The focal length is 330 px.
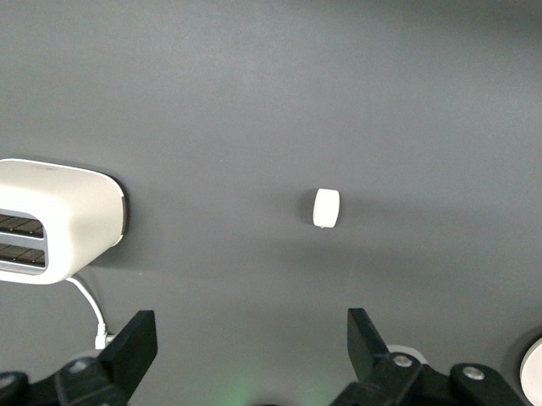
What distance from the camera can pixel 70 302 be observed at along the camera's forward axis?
0.632 metres

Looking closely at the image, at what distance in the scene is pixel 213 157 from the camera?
539mm

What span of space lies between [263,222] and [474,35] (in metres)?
0.424

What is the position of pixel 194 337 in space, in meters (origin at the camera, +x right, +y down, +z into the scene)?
(-0.155, 0.257, 0.639)

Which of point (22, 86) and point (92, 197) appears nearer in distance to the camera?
point (92, 197)

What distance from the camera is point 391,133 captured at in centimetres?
51.4

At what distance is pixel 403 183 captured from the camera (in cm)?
53.4

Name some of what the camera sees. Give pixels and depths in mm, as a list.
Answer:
- white toaster (59, 221): 407 mm

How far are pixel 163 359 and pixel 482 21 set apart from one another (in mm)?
798

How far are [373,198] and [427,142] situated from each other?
119 mm

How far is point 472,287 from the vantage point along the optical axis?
57.8 cm

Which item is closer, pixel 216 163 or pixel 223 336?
pixel 216 163

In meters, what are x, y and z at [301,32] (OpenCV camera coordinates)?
(0.040, -0.257, 0.481)

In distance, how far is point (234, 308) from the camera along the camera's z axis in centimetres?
61.6

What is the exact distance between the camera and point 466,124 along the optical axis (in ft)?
1.652

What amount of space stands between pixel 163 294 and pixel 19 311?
30.1 centimetres

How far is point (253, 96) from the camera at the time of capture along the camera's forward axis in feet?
1.671

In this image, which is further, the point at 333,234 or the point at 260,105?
the point at 333,234
